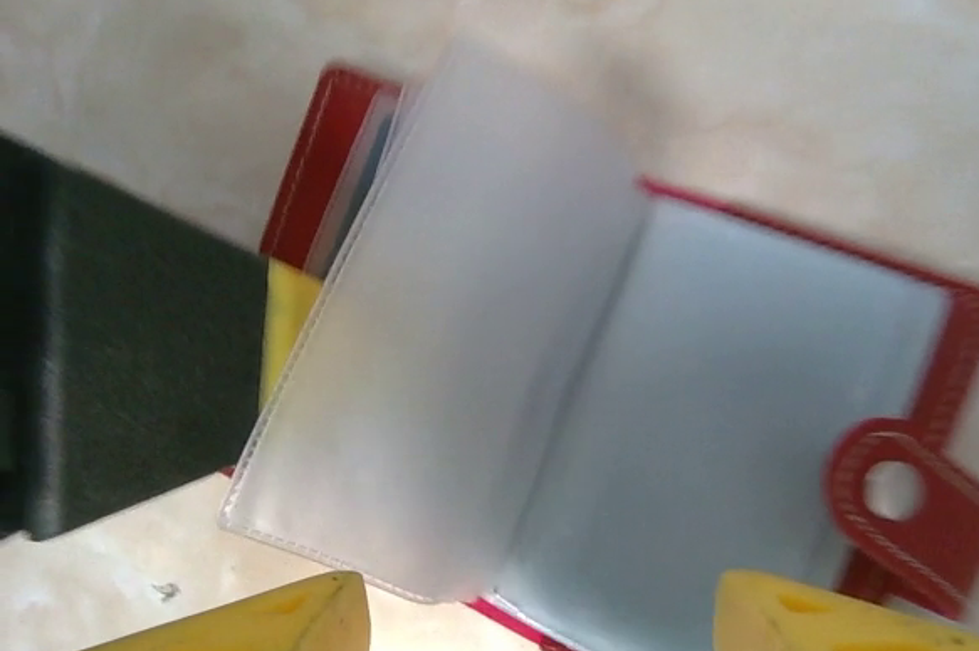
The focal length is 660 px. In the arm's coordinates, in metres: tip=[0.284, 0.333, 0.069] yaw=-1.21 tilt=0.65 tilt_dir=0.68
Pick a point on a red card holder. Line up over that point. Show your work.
Red card holder: at (924, 557)
Where the gripper would land: (596, 554)
Error right in the picture: about 0.063 m
Error up in the picture: about 0.002 m
Picture right, in the arm's axes = (cos(yaw), sin(yaw)) = (cos(-1.21), sin(-1.21)) = (0.353, -0.936)
Picture up, in the arm's axes = (-sin(yaw), cos(yaw)) = (0.936, 0.353)
Move = error right * picture right + error up * picture up = 0.063 * (0.353, -0.936) + 0.002 * (0.936, 0.353) = (0.024, -0.058) m
New position = tip + move = (0.284, 0.333) + (0.024, -0.058) = (0.308, 0.275) m
Distance to move = sqrt(0.024^2 + (-0.058)^2) = 0.063 m
Already lined up (within 0.02 m)? 0.063 >= 0.02, so no
